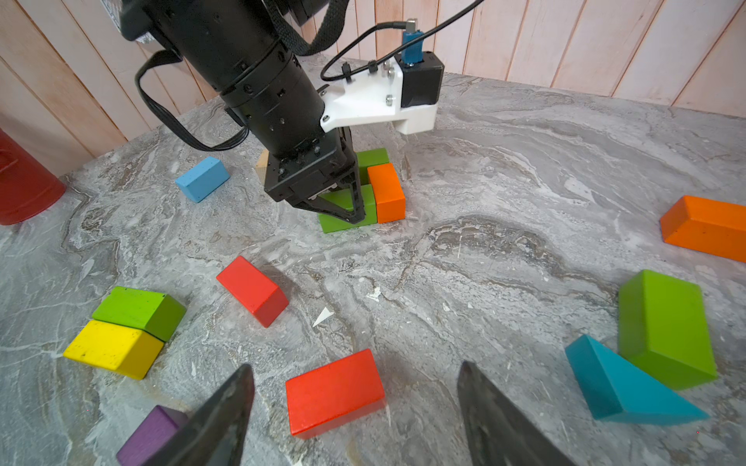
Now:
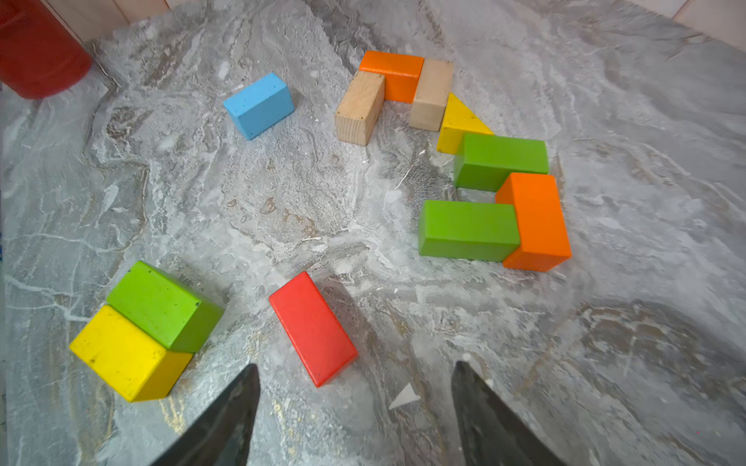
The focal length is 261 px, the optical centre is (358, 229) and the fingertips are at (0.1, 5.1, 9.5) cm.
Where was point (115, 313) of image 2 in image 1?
[99, 322]
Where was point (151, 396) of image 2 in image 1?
[132, 376]
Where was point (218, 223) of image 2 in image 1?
[178, 258]
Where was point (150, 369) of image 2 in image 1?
[130, 345]
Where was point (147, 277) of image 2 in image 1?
[124, 293]
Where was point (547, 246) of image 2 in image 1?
[390, 197]
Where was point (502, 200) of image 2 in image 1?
[364, 183]
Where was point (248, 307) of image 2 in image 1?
[205, 301]
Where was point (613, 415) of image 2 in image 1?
[454, 280]
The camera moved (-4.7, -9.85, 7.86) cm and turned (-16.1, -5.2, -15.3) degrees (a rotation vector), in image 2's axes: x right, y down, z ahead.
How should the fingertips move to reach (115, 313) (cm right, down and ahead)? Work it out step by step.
In image 1: (99, 322)
Lens distortion: small
Corrected for the turn = (99, 322) rotated by (16.1, 5.2, 15.3) degrees = (143, 181)
Parallax in y = 181 - 313 = -132 px
Pixels from centre = 181 - 229 = -48 px
Depth = (focal length * move down - pixels from centre * move ahead) / parallax = (261 * (-9.85) - (-48) * 7.86) / (-132) = (-2570.85 - (-377.28)) / (-132) = -2193.57 / (-132) = 16.6 cm
Right of the camera ≈ -15.5 cm
Down from the camera ≈ 5.0 cm
Offset = (right, down, depth) - fingertips = (-15.5, 5.0, 16.6) - (0.1, 5.1, 9.5) = (-15.6, -0.1, 7.1) cm
Would closing now pinch that exact spot? no
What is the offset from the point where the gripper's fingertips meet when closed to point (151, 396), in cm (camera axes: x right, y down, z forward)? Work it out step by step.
In image 1: (132, 376)
Lens distortion: small
Corrected for the turn = (132, 376) rotated by (16.1, 5.2, 15.3) degrees = (168, 234)
Parallax in y = 234 - 396 = -162 px
Pixels from centre = 234 - 229 = 5 px
Depth = (focal length * move down - pixels from centre * move ahead) / parallax = (261 * (-9.85) - 5 * 7.86) / (-162) = (-2570.85 - 39.3) / (-162) = -2610.15 / (-162) = 16.1 cm
Right of the camera ≈ -12.7 cm
Down from the camera ≈ 9.7 cm
Offset = (right, down, depth) - fingertips = (-12.7, 9.7, 16.1) - (0.1, 5.1, 9.5) = (-12.8, 4.6, 6.6) cm
Would closing now pinch that exact spot? no
